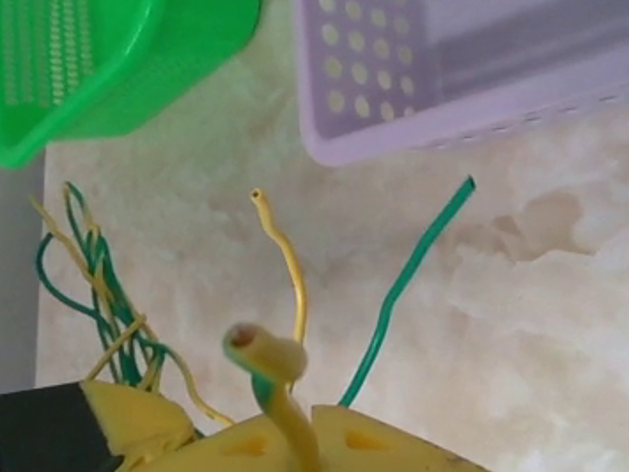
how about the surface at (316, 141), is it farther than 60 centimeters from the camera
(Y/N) N
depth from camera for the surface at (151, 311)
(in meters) approximately 0.509 meters
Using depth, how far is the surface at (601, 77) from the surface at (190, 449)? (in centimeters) approximately 15.7 centimeters
